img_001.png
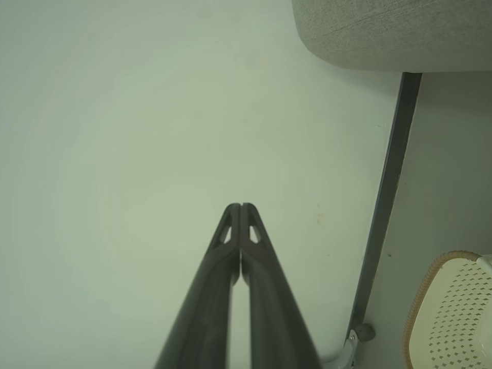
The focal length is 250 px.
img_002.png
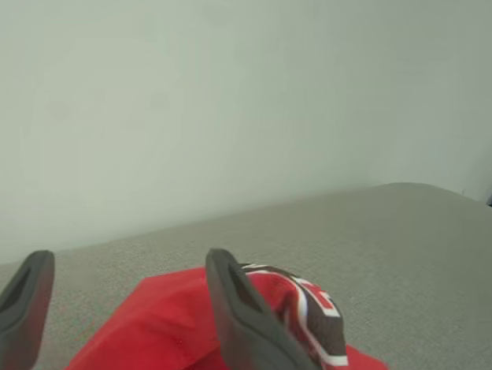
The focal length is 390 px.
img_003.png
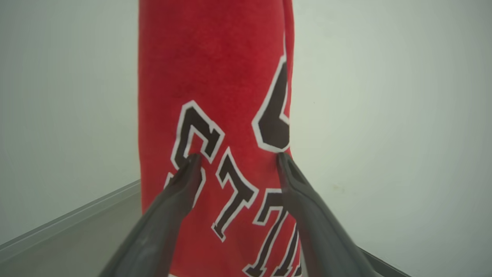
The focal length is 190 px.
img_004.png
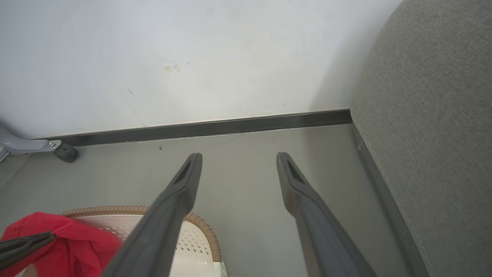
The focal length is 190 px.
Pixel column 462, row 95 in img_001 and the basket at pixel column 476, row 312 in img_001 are 40.1cm apart.
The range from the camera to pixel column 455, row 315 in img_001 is 41.8cm.
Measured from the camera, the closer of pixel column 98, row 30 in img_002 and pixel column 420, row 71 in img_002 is pixel column 98, row 30 in img_002.
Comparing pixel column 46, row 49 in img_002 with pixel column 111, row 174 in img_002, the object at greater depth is pixel column 111, row 174 in img_002.
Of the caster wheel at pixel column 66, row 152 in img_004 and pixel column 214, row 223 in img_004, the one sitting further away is the caster wheel at pixel column 66, row 152 in img_004.
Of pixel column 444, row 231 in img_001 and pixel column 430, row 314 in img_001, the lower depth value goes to pixel column 430, row 314 in img_001.
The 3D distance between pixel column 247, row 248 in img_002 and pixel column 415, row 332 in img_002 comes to 16.0cm.
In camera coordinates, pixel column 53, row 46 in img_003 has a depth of 45.1cm.
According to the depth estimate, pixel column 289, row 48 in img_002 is 50.2cm from the camera.
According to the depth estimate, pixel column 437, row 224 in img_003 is 37.2cm from the camera.
